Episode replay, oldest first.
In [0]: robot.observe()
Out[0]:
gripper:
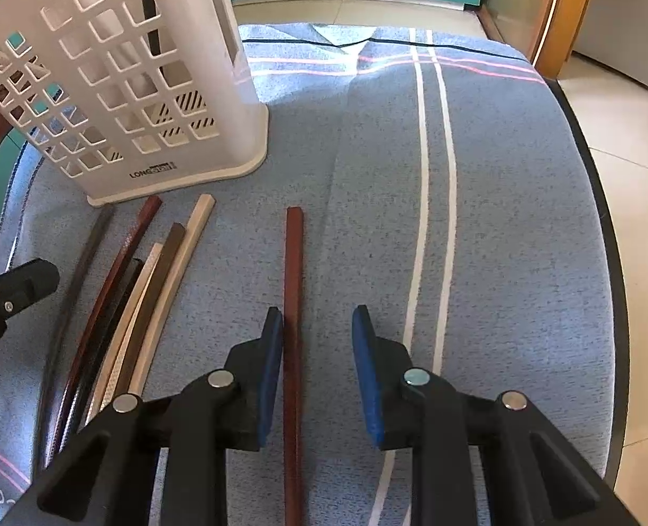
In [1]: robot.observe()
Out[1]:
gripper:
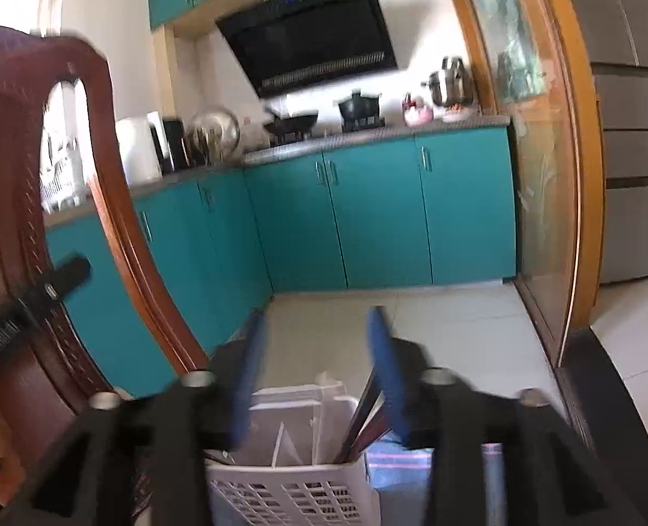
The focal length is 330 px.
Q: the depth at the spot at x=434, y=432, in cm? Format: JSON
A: {"answer_cm": 6.9}
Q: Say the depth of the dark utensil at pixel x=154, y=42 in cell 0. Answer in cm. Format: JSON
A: {"answer_cm": 9.6}
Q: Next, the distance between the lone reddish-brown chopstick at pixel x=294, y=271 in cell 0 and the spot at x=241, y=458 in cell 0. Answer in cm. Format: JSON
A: {"answer_cm": 8.4}
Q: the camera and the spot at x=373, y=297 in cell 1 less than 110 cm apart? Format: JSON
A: {"answer": false}
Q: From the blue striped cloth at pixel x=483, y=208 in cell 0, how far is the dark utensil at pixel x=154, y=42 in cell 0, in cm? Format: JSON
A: {"answer_cm": 16.3}
